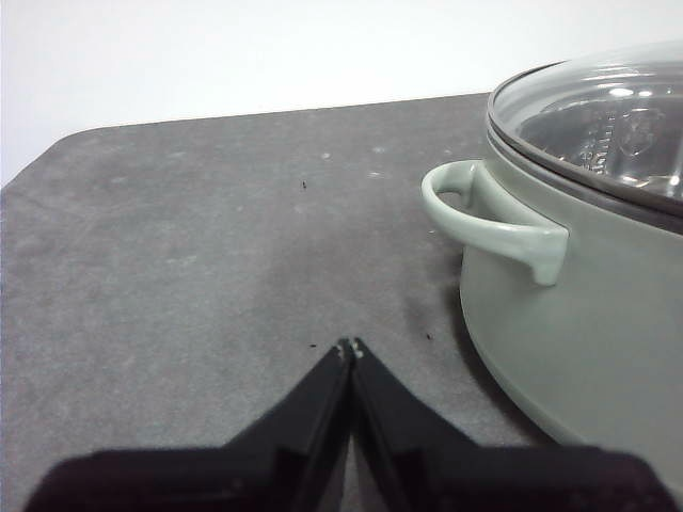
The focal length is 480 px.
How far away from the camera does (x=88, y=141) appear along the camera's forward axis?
0.696 metres

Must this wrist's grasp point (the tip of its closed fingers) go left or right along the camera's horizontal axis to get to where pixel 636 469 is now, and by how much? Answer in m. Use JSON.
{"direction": "right", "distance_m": 0.032}

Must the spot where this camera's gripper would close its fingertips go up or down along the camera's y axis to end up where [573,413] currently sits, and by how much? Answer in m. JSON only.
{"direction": "down", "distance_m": 0.037}

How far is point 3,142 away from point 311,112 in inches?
18.80

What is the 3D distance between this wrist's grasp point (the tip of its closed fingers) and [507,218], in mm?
99

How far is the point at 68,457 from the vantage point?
0.252 metres

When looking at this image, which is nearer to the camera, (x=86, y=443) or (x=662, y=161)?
(x=86, y=443)

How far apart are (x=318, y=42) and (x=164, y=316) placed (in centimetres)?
53.3

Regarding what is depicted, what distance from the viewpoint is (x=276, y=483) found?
55 millimetres

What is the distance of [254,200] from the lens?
0.497 meters

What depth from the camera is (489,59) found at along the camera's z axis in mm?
769

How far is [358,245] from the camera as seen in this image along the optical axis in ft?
1.342

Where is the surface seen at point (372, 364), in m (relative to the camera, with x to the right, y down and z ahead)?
(0.005, 0.025, 0.114)

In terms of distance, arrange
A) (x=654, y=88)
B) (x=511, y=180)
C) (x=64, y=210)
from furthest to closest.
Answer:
(x=64, y=210) → (x=654, y=88) → (x=511, y=180)

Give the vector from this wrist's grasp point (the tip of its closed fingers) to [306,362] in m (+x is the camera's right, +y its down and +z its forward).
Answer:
(-0.026, 0.038, 0.166)

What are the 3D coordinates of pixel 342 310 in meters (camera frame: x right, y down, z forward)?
(-0.005, 0.038, 0.339)

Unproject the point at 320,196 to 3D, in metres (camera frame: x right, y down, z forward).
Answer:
(-0.030, -0.061, 0.495)

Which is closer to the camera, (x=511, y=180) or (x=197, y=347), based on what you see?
(x=511, y=180)

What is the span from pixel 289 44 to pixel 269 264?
0.461 metres

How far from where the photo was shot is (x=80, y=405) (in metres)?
0.280

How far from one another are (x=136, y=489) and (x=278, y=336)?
10.63 inches

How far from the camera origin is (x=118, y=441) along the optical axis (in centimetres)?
25.9

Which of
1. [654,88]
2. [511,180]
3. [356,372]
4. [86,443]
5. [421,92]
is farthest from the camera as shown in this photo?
[421,92]

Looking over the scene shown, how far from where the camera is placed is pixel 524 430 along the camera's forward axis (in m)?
0.249

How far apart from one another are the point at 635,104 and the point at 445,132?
13.36 inches

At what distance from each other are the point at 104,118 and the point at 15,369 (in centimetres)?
55.1

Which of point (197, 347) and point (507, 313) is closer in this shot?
point (507, 313)
